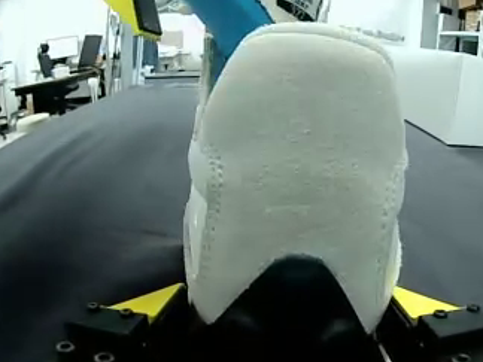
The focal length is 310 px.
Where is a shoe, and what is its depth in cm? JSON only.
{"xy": [300, 169], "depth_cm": 7.2}
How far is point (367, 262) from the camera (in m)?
0.079
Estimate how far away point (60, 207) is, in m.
0.198
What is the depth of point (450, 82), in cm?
40.6
